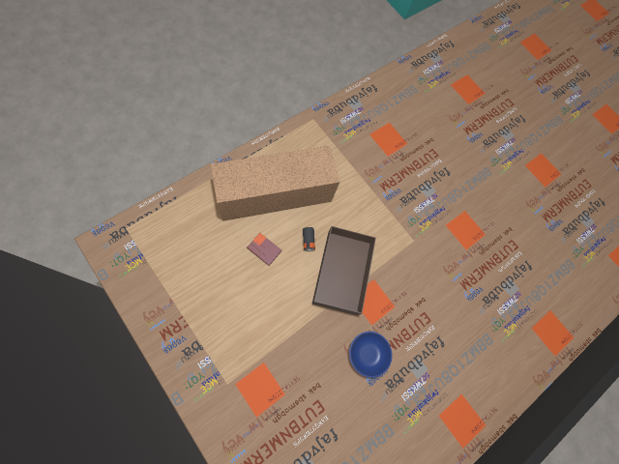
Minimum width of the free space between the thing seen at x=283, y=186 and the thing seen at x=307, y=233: 5.7 centimetres
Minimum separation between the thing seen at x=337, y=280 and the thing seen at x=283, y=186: 7.2 centimetres
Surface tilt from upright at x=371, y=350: 89°
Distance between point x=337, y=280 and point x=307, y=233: 12.5 centimetres
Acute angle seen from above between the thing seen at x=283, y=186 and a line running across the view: 13°
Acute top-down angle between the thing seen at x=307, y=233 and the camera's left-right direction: 87°
